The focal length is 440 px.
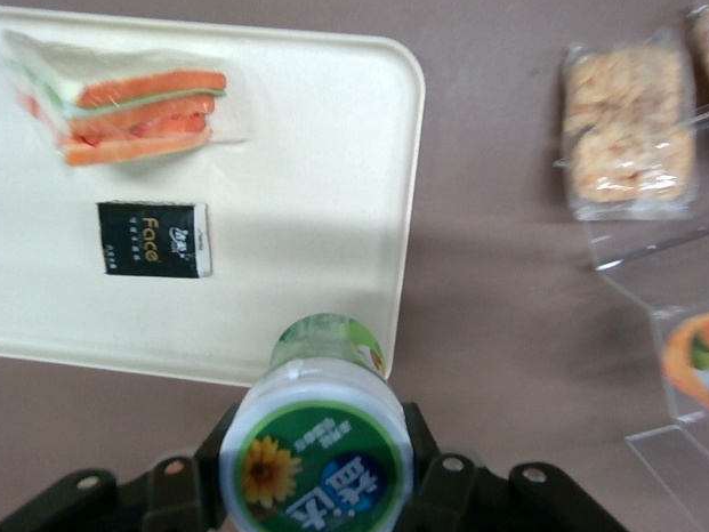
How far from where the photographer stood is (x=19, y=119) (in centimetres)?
32.6

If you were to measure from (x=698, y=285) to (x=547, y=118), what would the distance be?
169 mm

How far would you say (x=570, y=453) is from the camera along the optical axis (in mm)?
364

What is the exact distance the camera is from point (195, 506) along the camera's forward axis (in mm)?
88

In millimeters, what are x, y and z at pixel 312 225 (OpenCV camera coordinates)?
(-32, -30, 330)

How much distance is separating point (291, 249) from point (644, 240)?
259 millimetres

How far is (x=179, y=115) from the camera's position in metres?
0.284

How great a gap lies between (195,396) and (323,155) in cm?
23.1

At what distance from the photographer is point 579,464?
0.366 m

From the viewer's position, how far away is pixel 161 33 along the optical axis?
0.302m

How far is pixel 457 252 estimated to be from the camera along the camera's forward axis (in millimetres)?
328

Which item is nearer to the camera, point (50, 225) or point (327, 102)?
point (327, 102)

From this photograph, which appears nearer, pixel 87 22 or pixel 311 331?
pixel 311 331

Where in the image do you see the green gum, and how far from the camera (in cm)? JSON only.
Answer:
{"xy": [317, 451], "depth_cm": 11.9}

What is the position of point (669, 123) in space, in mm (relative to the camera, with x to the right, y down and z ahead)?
(184, -83, 254)

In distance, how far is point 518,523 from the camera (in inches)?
3.66

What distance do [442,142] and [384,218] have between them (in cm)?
6.8

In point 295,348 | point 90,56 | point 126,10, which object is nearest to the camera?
point 295,348
